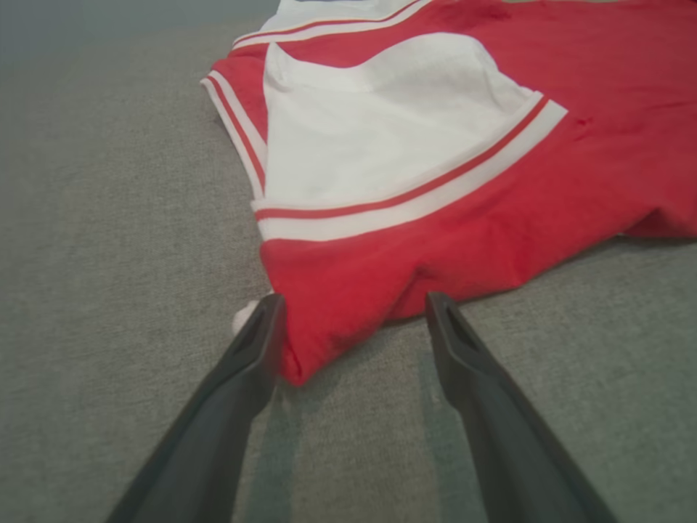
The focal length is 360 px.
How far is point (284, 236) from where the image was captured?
0.430 feet

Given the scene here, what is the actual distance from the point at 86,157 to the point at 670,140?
0.972 feet

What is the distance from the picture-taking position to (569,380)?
119 millimetres

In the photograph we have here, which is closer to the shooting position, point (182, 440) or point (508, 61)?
point (182, 440)

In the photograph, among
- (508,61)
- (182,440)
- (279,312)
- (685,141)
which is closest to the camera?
(182,440)

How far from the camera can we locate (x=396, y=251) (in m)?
0.126

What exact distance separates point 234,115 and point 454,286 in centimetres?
14.5

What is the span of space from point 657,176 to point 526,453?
15.3 cm

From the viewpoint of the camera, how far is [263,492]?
0.343 ft

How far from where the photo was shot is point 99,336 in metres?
0.128

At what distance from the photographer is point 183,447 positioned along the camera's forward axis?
0.202 ft

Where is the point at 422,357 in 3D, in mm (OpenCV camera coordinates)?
(26, 34, 123)

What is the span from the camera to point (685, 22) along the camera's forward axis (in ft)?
0.869

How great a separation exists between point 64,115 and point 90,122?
0.025 m

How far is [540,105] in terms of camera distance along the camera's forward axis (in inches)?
6.47

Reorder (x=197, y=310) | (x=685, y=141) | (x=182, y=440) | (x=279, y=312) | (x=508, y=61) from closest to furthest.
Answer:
(x=182, y=440)
(x=279, y=312)
(x=197, y=310)
(x=685, y=141)
(x=508, y=61)

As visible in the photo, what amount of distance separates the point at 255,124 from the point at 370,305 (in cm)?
12.2

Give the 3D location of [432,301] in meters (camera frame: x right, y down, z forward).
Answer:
(0.024, 0.011, 0.101)

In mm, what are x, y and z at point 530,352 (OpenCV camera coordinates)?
(65, 33, 124)

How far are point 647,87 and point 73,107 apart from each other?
1.138 ft

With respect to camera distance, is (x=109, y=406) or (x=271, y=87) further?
(x=271, y=87)

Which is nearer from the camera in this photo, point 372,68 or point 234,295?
point 234,295

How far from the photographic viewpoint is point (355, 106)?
0.595 ft
